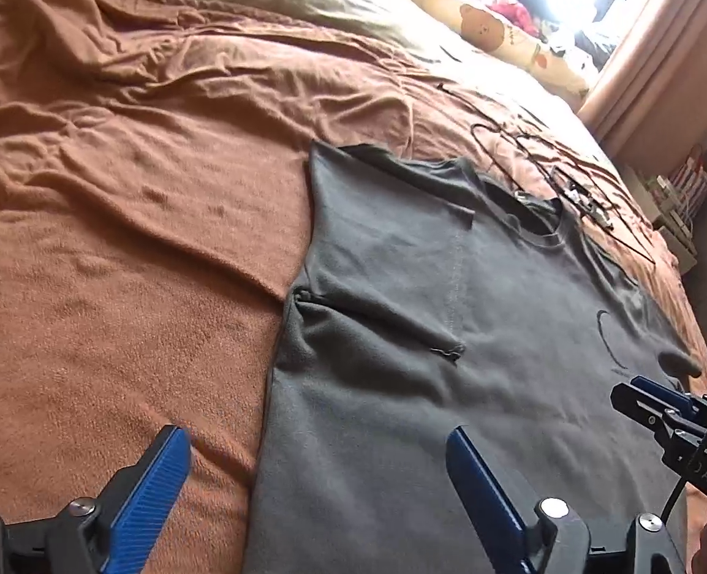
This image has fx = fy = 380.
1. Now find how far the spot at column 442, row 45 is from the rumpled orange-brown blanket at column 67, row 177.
1054 mm
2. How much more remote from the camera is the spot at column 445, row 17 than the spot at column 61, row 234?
937 mm
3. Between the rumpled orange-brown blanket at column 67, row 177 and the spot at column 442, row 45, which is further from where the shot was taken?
The spot at column 442, row 45
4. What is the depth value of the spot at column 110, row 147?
321 mm
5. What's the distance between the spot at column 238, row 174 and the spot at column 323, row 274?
151 mm
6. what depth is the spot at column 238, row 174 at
354 mm
